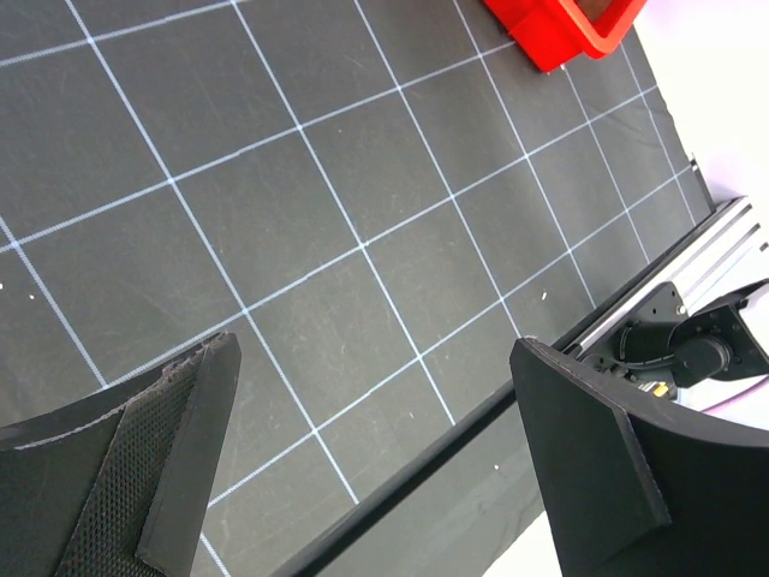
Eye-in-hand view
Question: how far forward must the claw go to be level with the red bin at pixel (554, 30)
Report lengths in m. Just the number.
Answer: 0.385

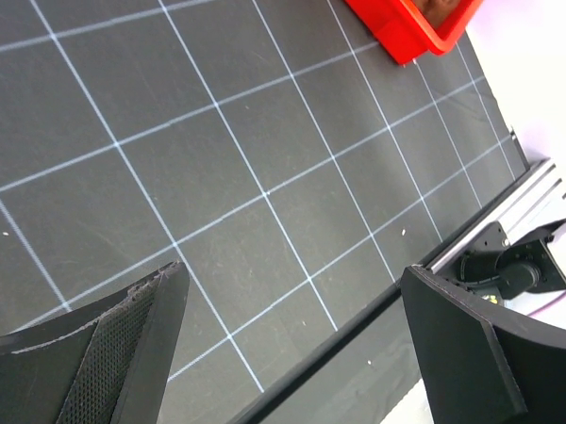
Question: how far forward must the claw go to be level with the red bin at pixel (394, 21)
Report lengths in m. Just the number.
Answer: 0.409

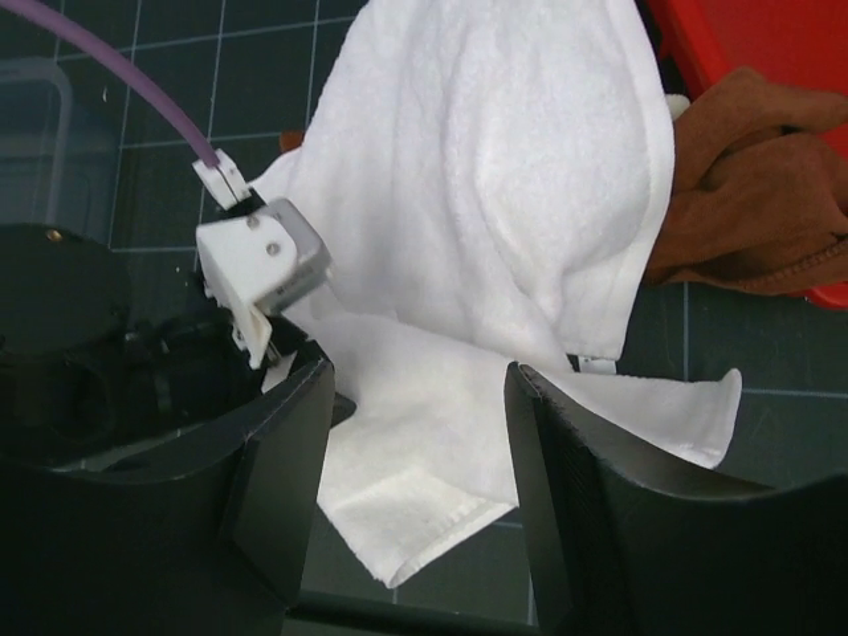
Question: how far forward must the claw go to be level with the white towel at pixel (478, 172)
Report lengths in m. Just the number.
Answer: 0.201

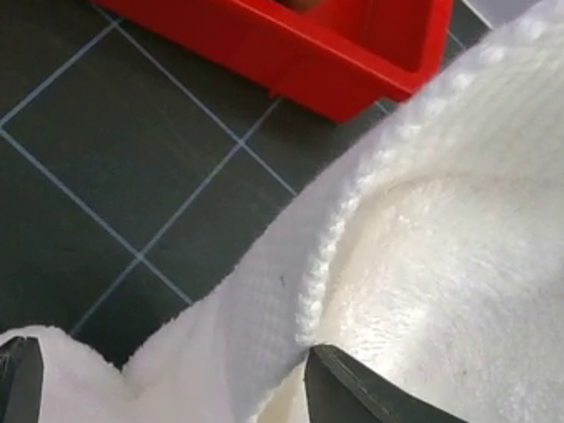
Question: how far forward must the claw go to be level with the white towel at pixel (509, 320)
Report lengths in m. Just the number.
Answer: 0.016

